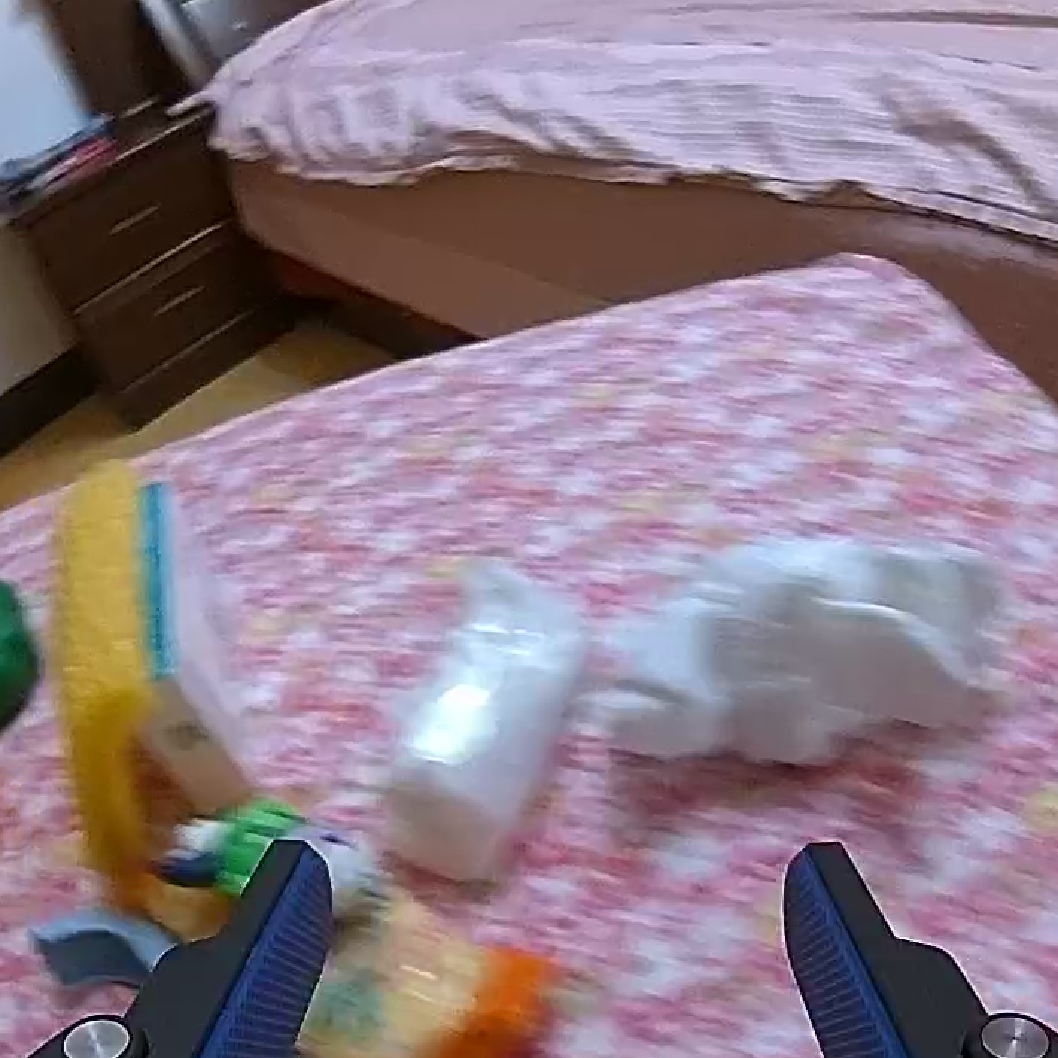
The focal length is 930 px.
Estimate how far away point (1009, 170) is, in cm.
58.5
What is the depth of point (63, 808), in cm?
23.9
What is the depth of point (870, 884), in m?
0.173
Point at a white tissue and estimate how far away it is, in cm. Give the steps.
Location: (796, 645)
Edges: (794, 764), (807, 542)
Size in pixels = sqrt((807 - 794)^2 + (764 - 542)^2) = 222 px
True size ≈ 4.6 cm
Distance from the camera = focal length * true size / size in pixels = 930 * 4.6 / 222 = 19.3 cm
